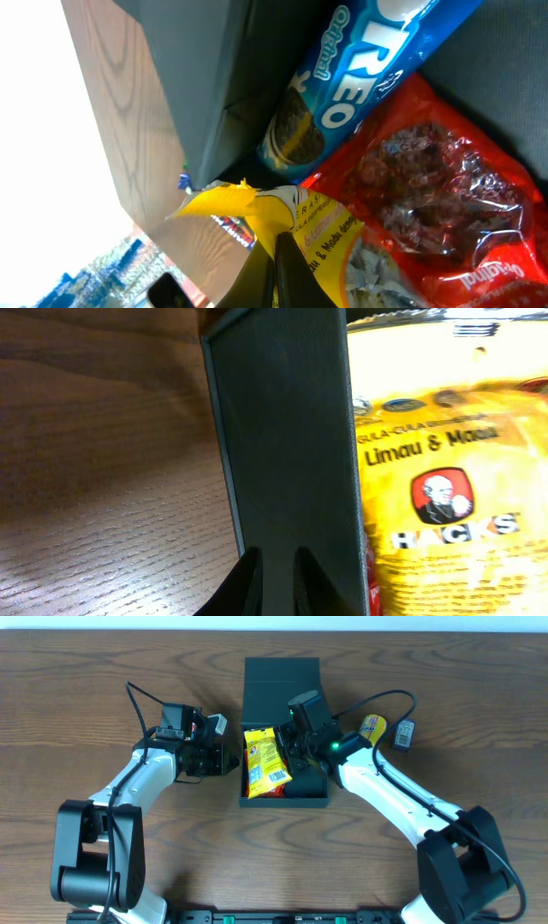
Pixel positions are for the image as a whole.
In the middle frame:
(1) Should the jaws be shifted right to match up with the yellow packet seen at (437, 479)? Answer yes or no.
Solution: Yes.
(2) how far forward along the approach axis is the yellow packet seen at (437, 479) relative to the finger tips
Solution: 2.8 centimetres.
